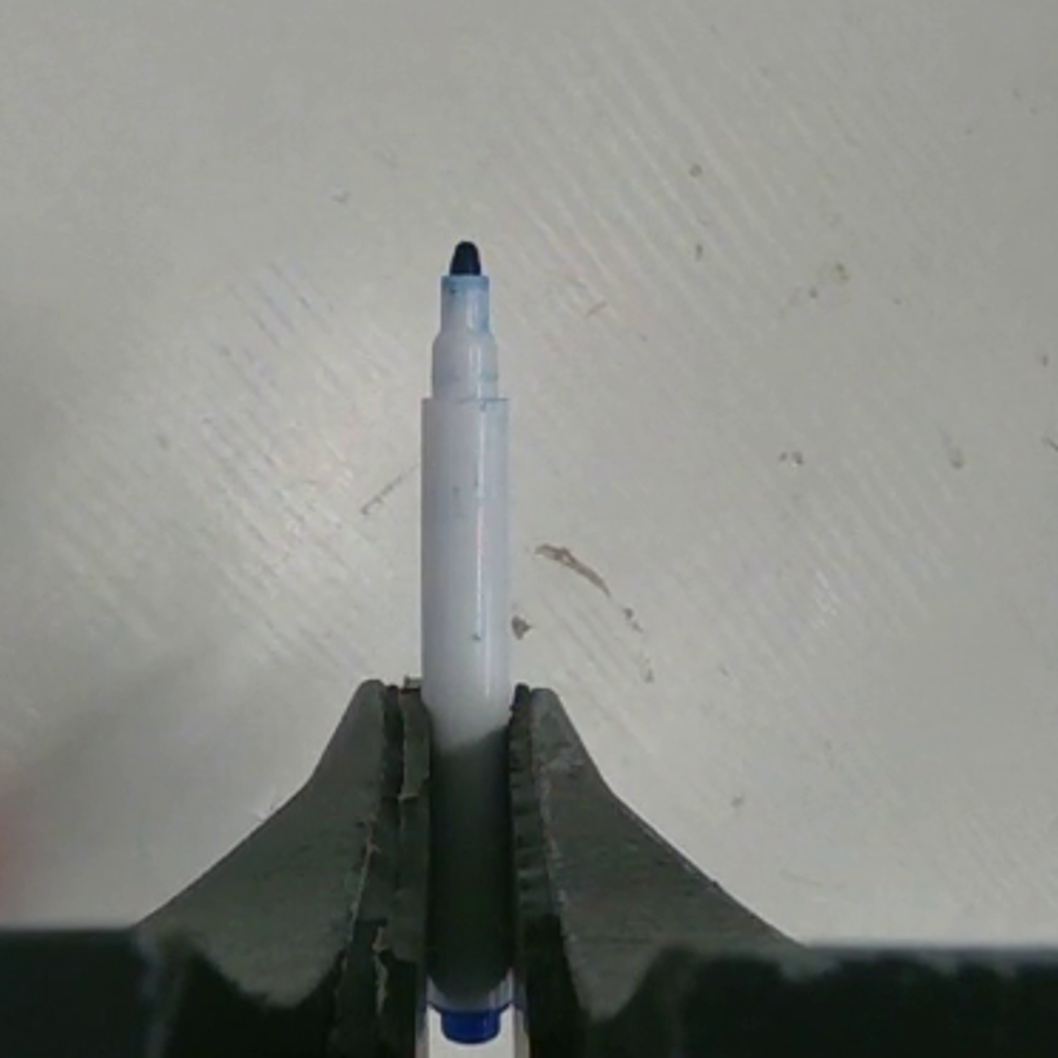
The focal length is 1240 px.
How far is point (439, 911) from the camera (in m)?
0.121
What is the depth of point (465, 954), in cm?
12.0
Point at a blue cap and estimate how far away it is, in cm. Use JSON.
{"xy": [470, 1025], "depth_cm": 12.1}
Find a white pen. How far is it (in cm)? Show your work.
Location: (462, 408)
Edge pixels: (466, 243), (466, 1042)
Apparent size = 1042 - 243 = 799 px
Real size ~ 8.2 cm
Depth = focal length * real size / apparent size = 1240 * 8.2 / 799 = 12.7 cm
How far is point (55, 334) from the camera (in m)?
0.204
